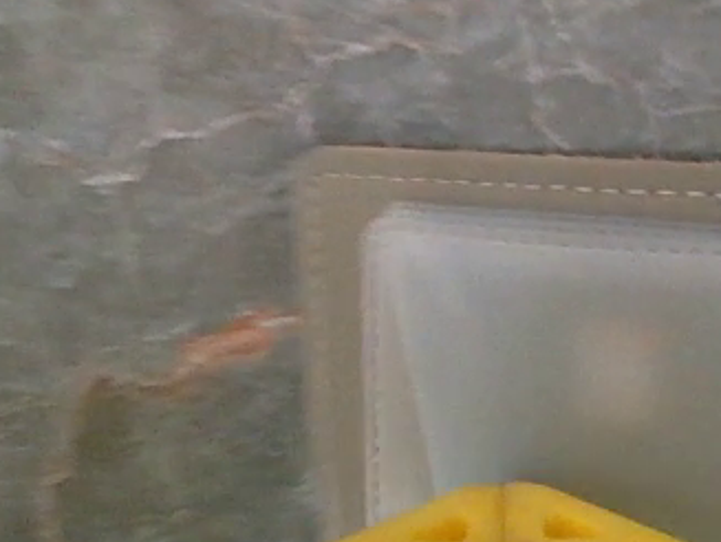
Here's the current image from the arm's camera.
**Question:** Judging by depth only, is the card holder at (545, 177) nearer to the viewer than the surface at (162, 322)?
A) No
B) Yes
**Answer:** B

**Question:** Work out how far the surface at (309, 45) is from the camera's viewpoint.
A) 238 millimeters
B) 499 millimeters
C) 1050 millimeters
D) 113 millimeters
**Answer:** D

**Question:** How far into the scene is the surface at (472, 305), counting from the camera?
A) 236 millimeters
B) 108 millimeters
**Answer:** B

**Question:** Is the surface at (541, 234) more than 75 millimeters from where the picture was taken?
A) No
B) Yes
**Answer:** B

**Question:** Does the surface at (697, 115) appear closer to the camera than the surface at (29, 53) in this picture?
A) No
B) Yes
**Answer:** B

**Question:** Tell me the distance from the viewpoint to the surface at (318, 358).
A) 124 millimeters
B) 285 millimeters
C) 82 millimeters
D) 188 millimeters
**Answer:** A

